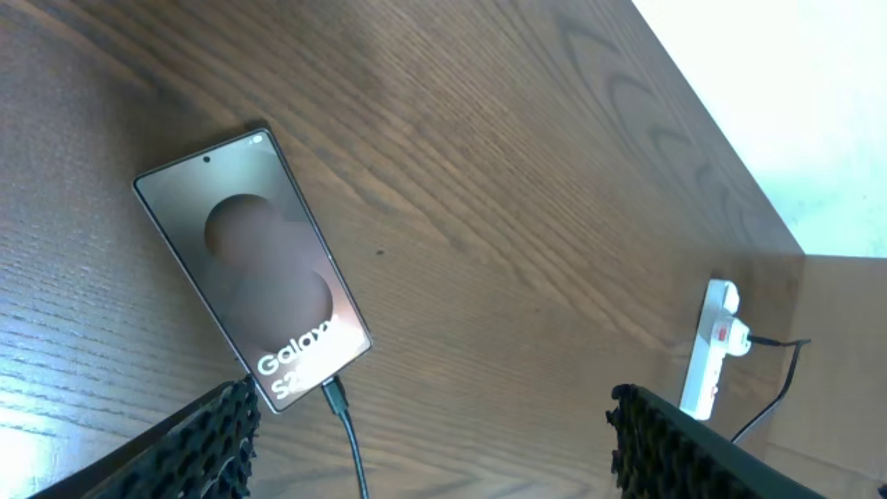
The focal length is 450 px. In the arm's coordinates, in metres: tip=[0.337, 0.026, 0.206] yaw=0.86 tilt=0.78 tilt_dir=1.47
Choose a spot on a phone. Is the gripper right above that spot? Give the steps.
Phone: at (223, 201)
Going straight down, the gripper lands at: (217, 294)
Offset right in the picture ≈ 0.003 m
Offset up in the picture ≈ 0.053 m
Picture right, in the arm's axes = (cos(yaw), sin(yaw)) = (cos(0.86), sin(0.86)) = (0.652, 0.758)
Picture up, in the arm's axes = (-sin(yaw), cos(yaw)) = (-0.758, 0.652)
Move = offset right · picture right + offset up · picture up = 0.003 · (0.652, 0.758) + 0.053 · (-0.758, 0.652) = (-0.038, 0.037) m
New position = tip + move = (0.337, 0.026) + (-0.038, 0.037) = (0.299, 0.063) m
Distance to move = √((-0.038)² + 0.037²) = 0.053 m
Lined up (within 0.02 m)? 0.053 ≥ 0.02, so no
